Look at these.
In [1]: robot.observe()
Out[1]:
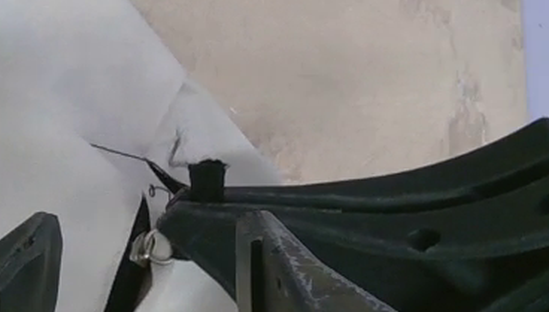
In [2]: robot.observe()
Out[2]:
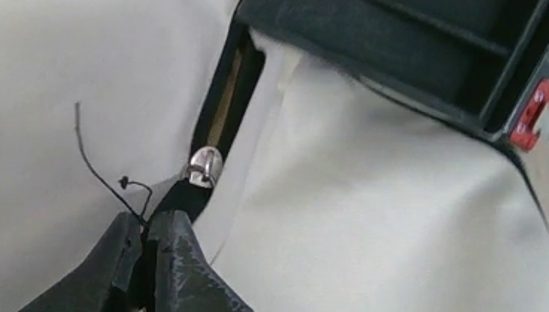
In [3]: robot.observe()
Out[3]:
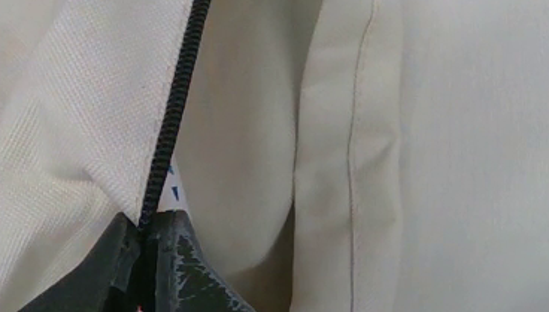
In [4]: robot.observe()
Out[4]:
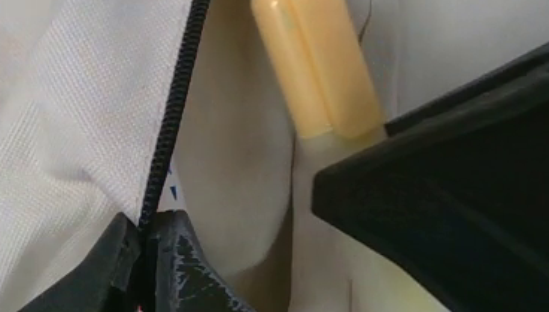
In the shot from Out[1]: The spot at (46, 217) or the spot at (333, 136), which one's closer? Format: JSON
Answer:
{"value": "spot at (46, 217)"}
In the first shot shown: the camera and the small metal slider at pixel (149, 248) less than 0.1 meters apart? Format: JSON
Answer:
{"value": false}
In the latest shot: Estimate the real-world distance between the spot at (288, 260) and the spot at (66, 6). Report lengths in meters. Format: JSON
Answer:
{"value_m": 0.120}
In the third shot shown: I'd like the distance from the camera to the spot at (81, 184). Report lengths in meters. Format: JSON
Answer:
{"value_m": 0.134}
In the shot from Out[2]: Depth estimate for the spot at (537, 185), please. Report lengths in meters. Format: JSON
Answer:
{"value_m": 0.495}
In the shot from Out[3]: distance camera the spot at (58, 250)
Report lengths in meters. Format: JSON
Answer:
{"value_m": 0.138}
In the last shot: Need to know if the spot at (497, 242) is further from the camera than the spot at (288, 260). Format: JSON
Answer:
{"value": false}
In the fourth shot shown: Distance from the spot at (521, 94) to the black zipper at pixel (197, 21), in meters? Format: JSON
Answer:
{"value_m": 0.072}
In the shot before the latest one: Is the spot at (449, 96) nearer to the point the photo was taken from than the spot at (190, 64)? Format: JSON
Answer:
{"value": false}
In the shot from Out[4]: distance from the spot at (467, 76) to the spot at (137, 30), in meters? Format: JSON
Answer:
{"value_m": 0.132}
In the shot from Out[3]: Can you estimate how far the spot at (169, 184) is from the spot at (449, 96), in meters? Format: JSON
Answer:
{"value_m": 0.132}
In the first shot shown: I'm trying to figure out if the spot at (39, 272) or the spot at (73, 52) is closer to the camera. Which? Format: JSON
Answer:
{"value": "spot at (39, 272)"}
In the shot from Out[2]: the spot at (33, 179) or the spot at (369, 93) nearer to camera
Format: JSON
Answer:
{"value": "spot at (33, 179)"}
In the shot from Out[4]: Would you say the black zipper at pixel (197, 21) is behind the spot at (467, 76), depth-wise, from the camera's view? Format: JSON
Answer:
{"value": false}
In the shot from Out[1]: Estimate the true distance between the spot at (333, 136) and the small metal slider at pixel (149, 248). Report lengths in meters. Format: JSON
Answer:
{"value_m": 0.259}
